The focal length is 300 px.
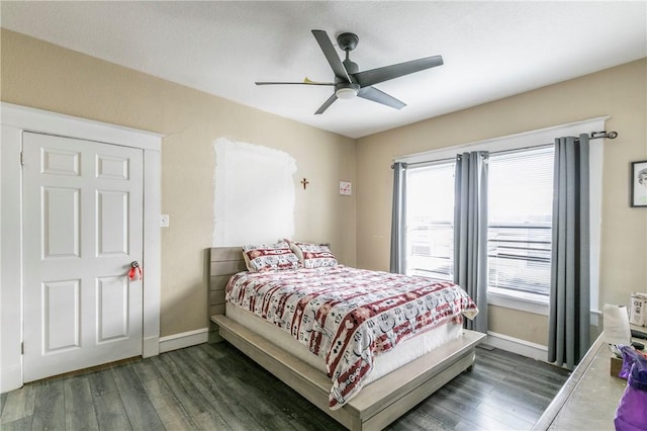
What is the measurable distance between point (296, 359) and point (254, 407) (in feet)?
1.39

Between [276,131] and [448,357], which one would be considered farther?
[276,131]

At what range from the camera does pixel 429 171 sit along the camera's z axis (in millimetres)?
4059

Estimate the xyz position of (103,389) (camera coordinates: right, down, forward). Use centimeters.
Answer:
(-171, 135, 233)

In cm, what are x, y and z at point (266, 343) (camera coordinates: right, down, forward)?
(-49, 109, 256)

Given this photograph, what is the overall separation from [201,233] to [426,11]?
2867 millimetres

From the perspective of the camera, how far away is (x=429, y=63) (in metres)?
2.09

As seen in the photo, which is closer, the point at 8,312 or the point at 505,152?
the point at 8,312

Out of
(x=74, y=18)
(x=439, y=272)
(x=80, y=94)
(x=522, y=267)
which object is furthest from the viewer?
(x=439, y=272)

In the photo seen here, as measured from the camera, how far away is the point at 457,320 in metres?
2.64

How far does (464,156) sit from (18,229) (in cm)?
428

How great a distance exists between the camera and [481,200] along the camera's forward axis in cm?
338

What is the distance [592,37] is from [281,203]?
335cm

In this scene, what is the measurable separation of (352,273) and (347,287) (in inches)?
29.9

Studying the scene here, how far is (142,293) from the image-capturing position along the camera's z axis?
114 inches

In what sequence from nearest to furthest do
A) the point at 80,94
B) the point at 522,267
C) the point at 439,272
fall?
1. the point at 80,94
2. the point at 522,267
3. the point at 439,272

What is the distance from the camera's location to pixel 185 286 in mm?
3178

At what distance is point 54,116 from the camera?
2455 mm

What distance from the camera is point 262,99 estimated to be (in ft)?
11.4

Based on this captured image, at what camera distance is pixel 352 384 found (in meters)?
1.76

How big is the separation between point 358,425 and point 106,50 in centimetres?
342

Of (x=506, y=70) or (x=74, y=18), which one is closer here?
(x=74, y=18)

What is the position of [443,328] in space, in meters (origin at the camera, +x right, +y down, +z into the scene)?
(1.00, 0.94, 2.51)
